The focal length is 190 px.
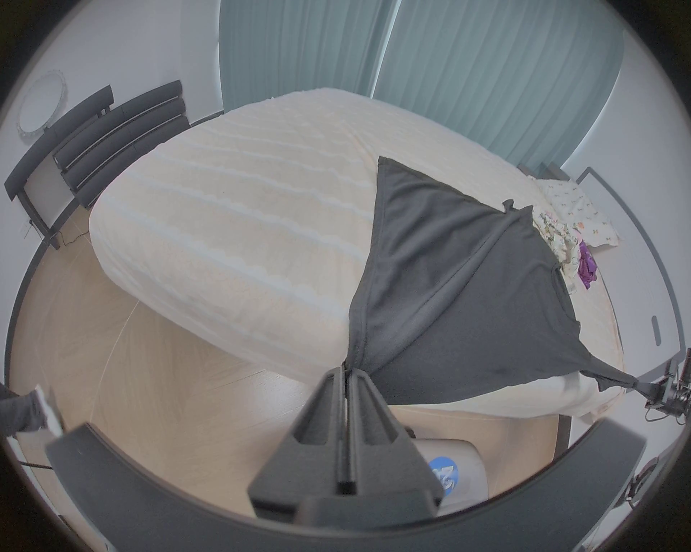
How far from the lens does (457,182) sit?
426mm

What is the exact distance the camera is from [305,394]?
49.5 cm

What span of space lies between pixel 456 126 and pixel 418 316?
1.758 m

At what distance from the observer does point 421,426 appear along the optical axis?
1.602 feet

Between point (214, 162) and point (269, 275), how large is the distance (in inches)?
11.64

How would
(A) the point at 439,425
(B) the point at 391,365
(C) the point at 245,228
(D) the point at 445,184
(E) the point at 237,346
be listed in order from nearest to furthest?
1. (B) the point at 391,365
2. (C) the point at 245,228
3. (E) the point at 237,346
4. (D) the point at 445,184
5. (A) the point at 439,425

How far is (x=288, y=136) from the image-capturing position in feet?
1.241

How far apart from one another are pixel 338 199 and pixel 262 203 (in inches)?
4.51

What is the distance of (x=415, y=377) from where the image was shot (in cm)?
16.3

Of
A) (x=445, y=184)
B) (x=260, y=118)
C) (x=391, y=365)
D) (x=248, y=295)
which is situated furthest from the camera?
(x=260, y=118)

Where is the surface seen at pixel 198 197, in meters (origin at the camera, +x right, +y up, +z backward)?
(-0.227, 0.122, -0.230)

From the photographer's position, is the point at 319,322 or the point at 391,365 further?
the point at 319,322

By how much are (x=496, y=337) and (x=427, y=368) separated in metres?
0.111

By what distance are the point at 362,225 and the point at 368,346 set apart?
167mm

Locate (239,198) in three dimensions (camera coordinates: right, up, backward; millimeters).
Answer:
(-156, 114, -241)

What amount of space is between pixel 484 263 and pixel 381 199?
0.670 feet

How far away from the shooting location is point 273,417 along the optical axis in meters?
0.438

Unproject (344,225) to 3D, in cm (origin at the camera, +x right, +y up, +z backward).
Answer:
(-0.1, 7.0, -25.2)

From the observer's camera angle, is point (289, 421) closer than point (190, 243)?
No

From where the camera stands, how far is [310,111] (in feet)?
1.667

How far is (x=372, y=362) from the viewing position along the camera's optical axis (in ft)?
0.515

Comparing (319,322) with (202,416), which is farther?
(202,416)

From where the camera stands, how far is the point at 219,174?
0.264m
